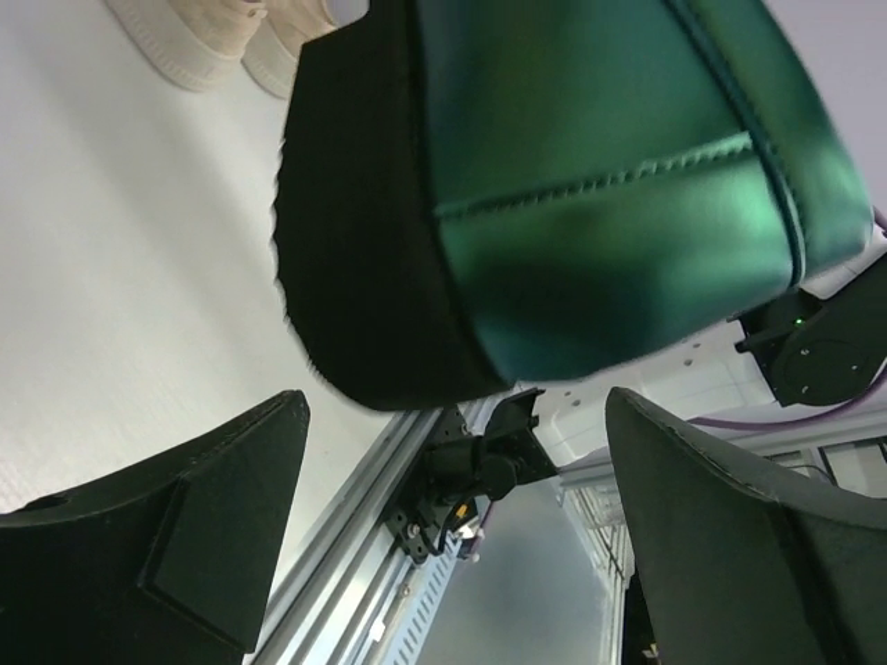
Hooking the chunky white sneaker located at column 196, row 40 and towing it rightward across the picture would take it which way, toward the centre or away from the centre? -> Toward the centre.
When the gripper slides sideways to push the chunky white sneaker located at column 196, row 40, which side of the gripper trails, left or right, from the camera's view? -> Right.
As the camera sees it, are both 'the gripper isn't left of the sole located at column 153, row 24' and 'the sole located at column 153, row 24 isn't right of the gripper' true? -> Yes.
